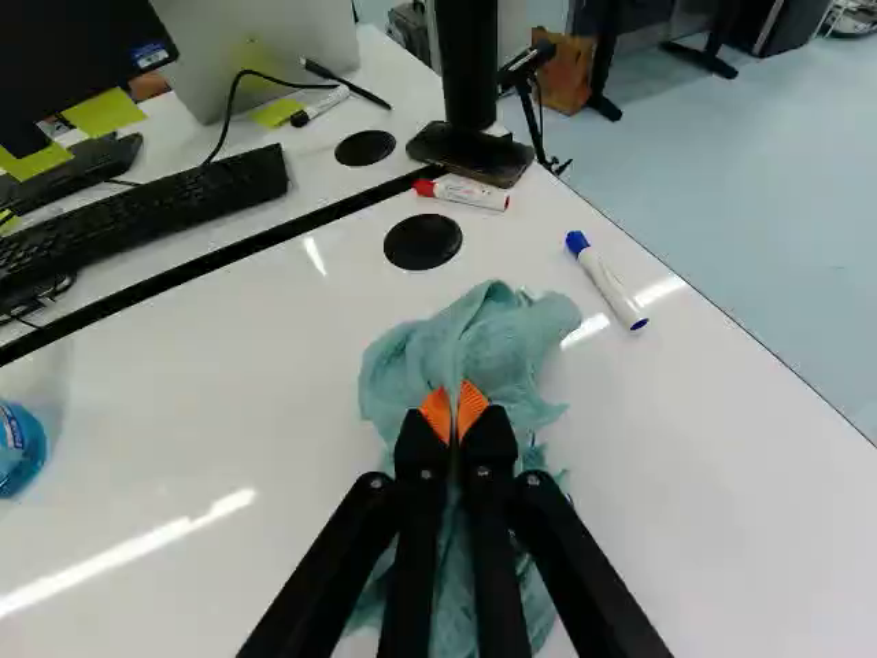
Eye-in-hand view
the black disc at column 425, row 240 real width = 8.8 cm
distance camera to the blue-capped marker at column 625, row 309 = 28.8 cm
